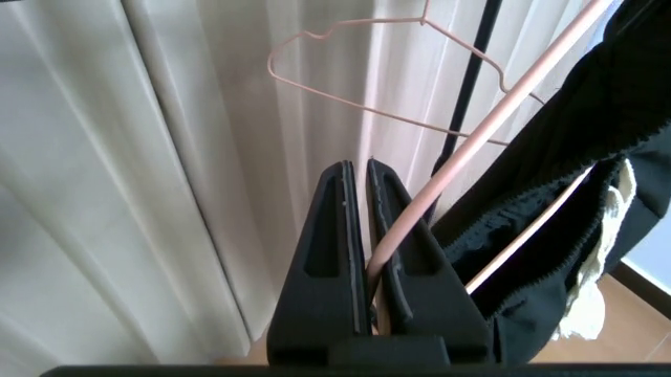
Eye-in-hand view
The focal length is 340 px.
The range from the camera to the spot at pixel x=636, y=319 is 1.28 m.
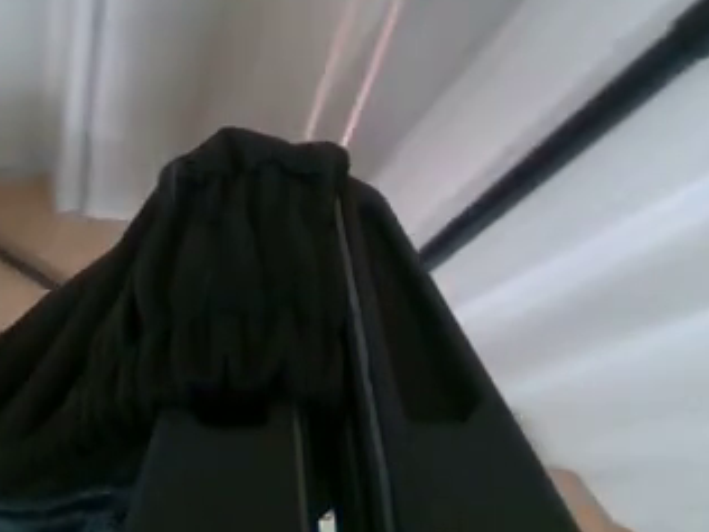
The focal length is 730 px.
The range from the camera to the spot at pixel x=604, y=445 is 1.27 m.
